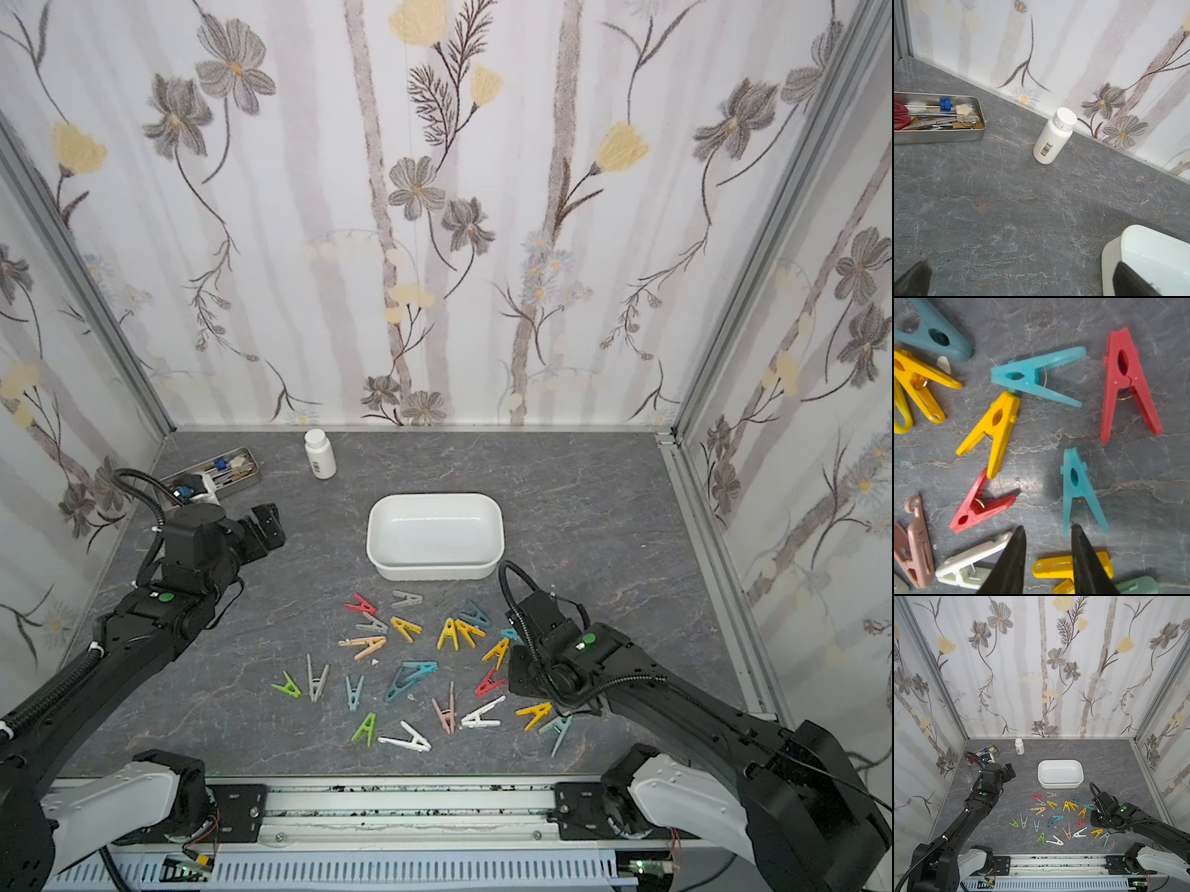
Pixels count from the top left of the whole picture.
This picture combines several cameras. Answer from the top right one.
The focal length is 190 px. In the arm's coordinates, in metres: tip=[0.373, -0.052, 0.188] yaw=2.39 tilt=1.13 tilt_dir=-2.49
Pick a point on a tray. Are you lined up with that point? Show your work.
Tray: pixel (919, 138)
Where the gripper would land if it went straight down: (969, 293)
Offset right in the image ≈ -0.117 m
Offset up in the image ≈ 0.201 m
Image right, in the arm's axes = (cos(yaw), sin(yaw)) = (cos(2.39), sin(2.39)) = (-0.731, 0.683)
Image up, in the arm's axes = (-sin(yaw), cos(yaw)) = (-0.683, -0.731)
Move = offset right * image right + offset up * image up = -0.117 * (-0.731, 0.683) + 0.201 * (-0.683, -0.731) = (-0.052, -0.227) m
Goal = tip + move = (0.373, -0.052) + (-0.052, -0.227) = (0.321, -0.279) m
Length of the move = sqrt((-0.052)^2 + (-0.227)^2) = 0.233 m
Lined up (within 0.02 m)? 0.233 >= 0.02, so no
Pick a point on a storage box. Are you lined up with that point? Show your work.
Storage box: pixel (1165, 258)
Where the gripper would land if it went straight down: (969, 293)
Offset right in the image ≈ 0.349 m
Offset up in the image ≈ 0.056 m
Image right, in the arm's axes = (cos(yaw), sin(yaw)) = (cos(2.39), sin(2.39)) = (-0.731, 0.683)
Image up, in the arm's axes = (-sin(yaw), cos(yaw)) = (-0.683, -0.731)
Move = offset right * image right + offset up * image up = 0.349 * (-0.731, 0.683) + 0.056 * (-0.683, -0.731) = (-0.293, 0.197) m
Goal = tip + move = (0.373, -0.052) + (-0.293, 0.197) = (0.080, 0.145) m
Length of the move = sqrt((-0.293)^2 + 0.197^2) = 0.353 m
Lined up (within 0.02 m)? 0.353 >= 0.02, so no
